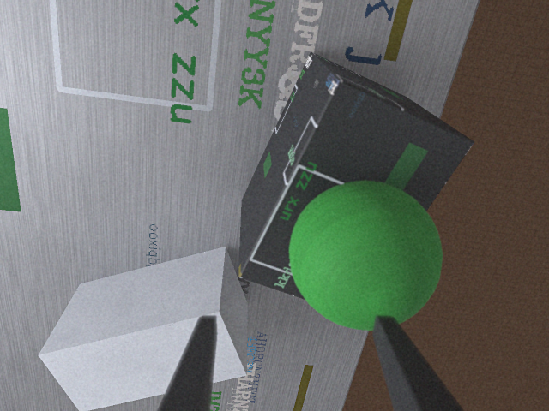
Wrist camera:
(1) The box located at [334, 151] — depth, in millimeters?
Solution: around 173 millimeters
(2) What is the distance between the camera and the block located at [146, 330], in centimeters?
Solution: around 23.5 centimeters
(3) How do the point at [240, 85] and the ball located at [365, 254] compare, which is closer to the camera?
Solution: the ball located at [365, 254]
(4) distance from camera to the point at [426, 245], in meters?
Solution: around 0.140 meters
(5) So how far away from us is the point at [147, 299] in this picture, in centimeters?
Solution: around 26.1 centimeters
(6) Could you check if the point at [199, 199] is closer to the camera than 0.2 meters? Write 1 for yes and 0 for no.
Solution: 0
